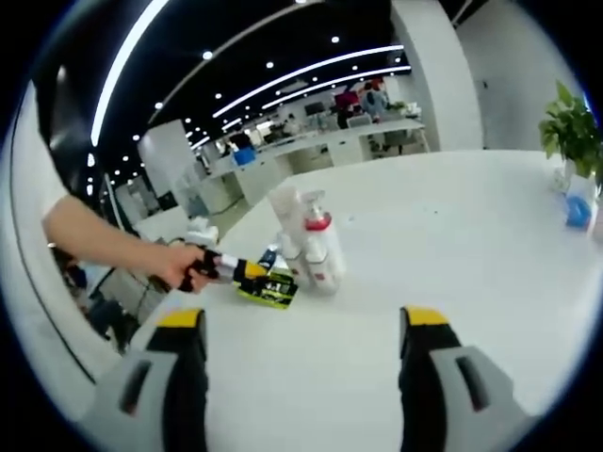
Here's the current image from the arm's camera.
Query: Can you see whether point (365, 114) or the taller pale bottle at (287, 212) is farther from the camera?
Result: Seen from the camera, of point (365, 114) and the taller pale bottle at (287, 212) the further one is point (365, 114).
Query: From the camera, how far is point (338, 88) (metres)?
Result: The estimated depth of point (338, 88) from the camera is 4.62 m.
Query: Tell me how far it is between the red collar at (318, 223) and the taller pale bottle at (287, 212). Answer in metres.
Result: The real-world distance between the red collar at (318, 223) and the taller pale bottle at (287, 212) is approximately 0.06 m.
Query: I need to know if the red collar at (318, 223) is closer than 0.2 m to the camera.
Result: No.
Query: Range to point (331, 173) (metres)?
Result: Point (331, 173) is at a depth of 0.94 m.
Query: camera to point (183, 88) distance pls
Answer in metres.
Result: The distance between the camera and point (183, 88) comes out to 2.62 m.
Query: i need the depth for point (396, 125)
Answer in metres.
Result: Looking through the camera, point (396, 125) is about 2.05 m away.
